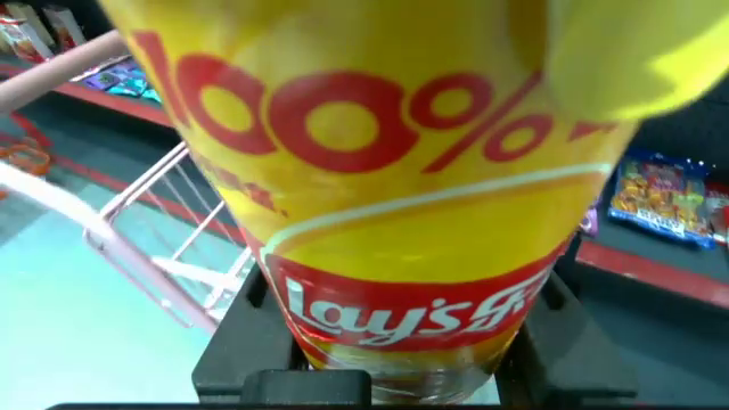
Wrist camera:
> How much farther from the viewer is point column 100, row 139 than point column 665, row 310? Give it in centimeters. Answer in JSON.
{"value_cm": 66}
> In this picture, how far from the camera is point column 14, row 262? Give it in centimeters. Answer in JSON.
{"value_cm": 132}
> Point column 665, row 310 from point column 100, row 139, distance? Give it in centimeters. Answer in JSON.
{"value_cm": 219}
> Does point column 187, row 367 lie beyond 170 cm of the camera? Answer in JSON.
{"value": false}
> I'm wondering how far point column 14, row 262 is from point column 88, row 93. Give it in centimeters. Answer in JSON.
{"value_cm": 71}
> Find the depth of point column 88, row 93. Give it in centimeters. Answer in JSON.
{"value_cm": 113}
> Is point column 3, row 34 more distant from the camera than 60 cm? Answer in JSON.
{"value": true}
